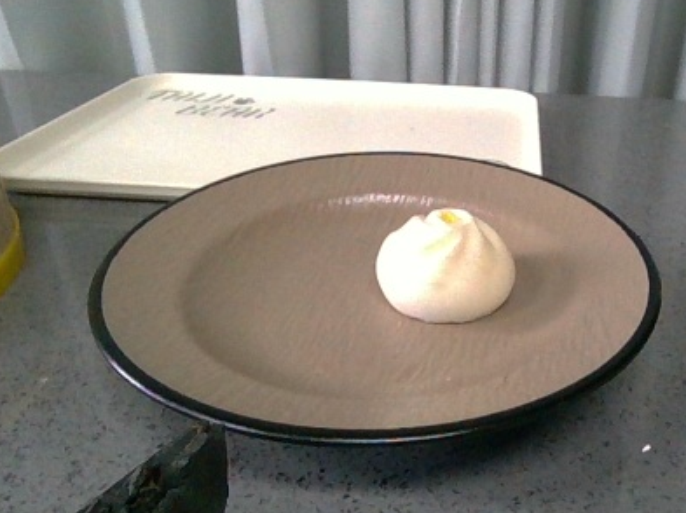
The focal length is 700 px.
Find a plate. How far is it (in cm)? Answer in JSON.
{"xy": [238, 306], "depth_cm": 29.3}
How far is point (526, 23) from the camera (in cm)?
66.0
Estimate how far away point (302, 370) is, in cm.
25.6
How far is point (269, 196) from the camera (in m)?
0.35
